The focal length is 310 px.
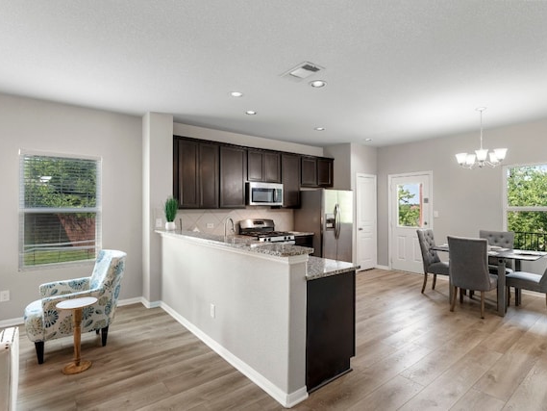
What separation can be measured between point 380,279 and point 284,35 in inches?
187

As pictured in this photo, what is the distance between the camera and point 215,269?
2.95 m

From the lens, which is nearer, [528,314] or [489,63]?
[489,63]

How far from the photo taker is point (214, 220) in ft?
17.3

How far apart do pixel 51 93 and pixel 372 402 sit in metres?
4.37

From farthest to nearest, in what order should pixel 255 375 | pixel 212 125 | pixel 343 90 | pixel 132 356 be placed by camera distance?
pixel 212 125
pixel 343 90
pixel 132 356
pixel 255 375

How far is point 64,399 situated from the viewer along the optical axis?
2.24 m

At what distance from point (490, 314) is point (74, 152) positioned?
566 centimetres

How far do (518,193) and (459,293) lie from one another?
1.87 m

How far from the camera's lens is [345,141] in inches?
247

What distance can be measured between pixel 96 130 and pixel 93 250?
1594mm

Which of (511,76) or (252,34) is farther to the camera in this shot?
(511,76)

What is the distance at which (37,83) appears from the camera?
3.28 meters

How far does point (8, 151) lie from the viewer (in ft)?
11.9

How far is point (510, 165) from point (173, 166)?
5.31m

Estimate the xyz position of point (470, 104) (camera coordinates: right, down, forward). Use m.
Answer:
(2.48, -1.27, 3.85)

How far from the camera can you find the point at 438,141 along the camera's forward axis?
19.2 ft

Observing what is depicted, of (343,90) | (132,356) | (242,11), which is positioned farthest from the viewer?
(343,90)

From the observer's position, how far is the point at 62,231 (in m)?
4.00

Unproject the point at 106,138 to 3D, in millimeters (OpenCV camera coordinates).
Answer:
(-2243, -904, 4238)

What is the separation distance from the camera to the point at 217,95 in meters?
3.65

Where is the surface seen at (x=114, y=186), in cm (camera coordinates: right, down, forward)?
(-216, -26, 429)

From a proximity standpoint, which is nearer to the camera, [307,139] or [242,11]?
[242,11]
